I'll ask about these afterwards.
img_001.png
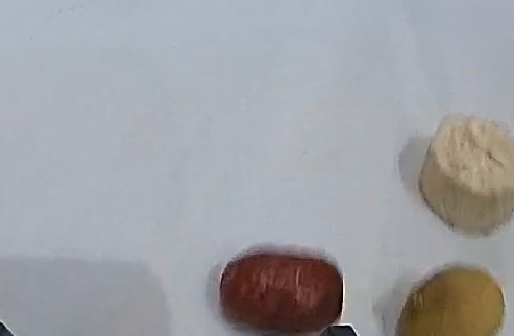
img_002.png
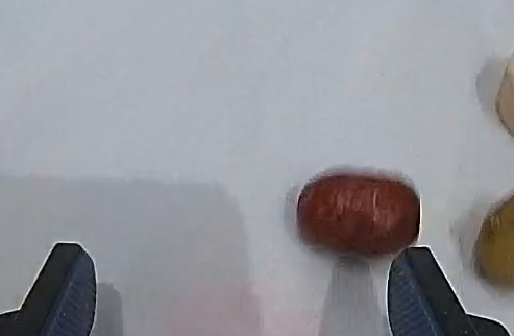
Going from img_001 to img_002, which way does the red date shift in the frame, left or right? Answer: right
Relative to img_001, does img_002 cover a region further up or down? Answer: down
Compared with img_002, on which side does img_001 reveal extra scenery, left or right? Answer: right
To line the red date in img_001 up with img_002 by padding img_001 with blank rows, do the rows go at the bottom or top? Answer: bottom
